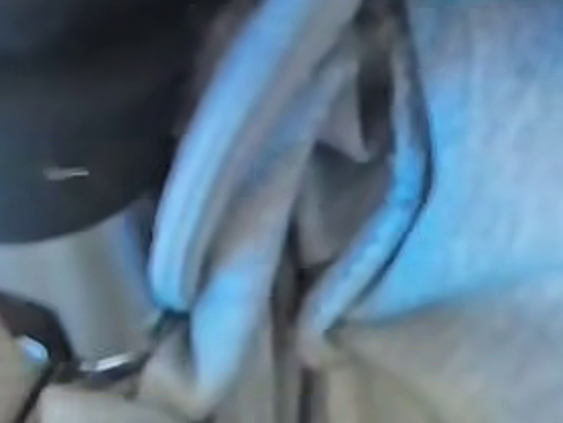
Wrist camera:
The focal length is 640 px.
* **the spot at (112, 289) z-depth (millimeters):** 93
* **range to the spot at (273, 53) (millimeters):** 76
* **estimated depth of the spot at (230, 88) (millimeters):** 78
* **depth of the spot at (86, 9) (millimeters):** 66
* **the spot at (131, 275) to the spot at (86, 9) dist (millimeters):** 38
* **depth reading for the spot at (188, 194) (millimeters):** 82
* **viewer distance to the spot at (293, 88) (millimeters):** 82
